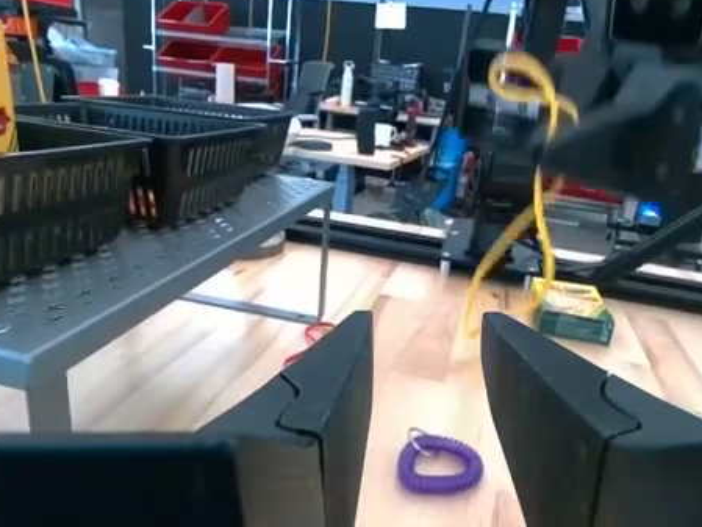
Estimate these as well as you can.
From the camera's view, the hand is located, with respect to the purple coil, on the left.
The vertical direction in the image that takes the gripper toward the purple coil is down.
